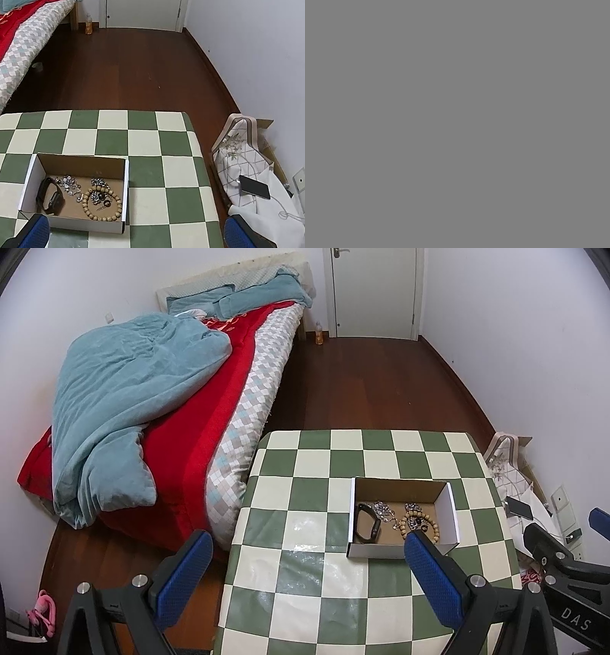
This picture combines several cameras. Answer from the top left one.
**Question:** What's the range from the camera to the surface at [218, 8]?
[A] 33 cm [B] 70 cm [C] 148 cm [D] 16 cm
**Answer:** C

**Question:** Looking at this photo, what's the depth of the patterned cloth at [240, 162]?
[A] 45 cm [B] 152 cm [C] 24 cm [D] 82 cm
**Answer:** D

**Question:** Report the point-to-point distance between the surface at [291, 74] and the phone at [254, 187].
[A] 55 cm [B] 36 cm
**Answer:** A

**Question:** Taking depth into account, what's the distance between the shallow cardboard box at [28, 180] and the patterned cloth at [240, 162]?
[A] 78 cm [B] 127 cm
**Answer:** A

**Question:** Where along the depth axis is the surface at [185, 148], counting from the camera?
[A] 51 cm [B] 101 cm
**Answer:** A

